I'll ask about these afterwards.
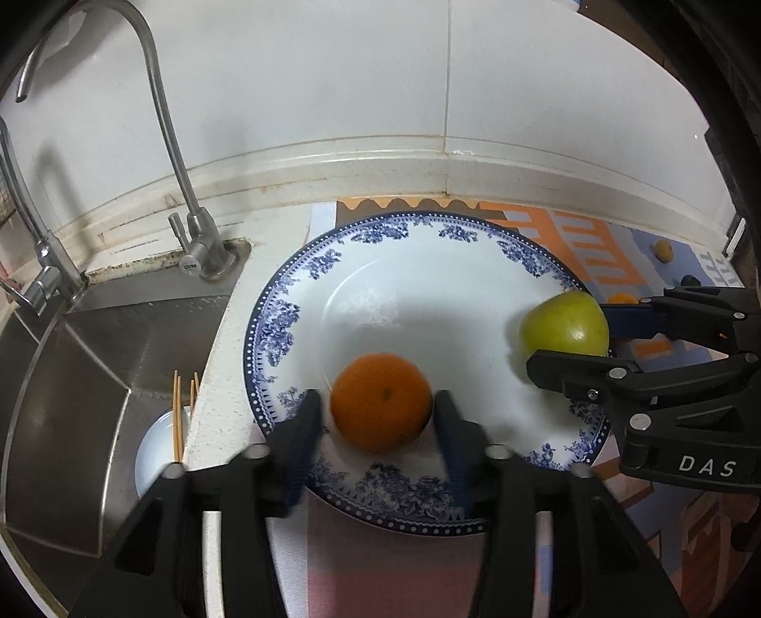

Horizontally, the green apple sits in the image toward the right.
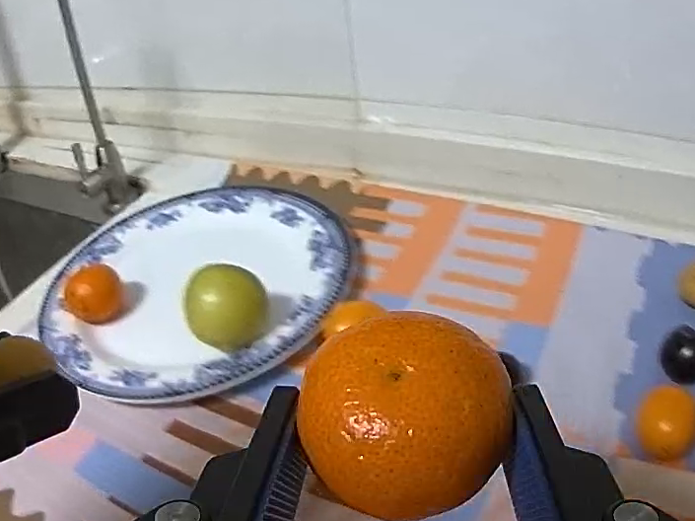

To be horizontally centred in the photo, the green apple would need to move right.
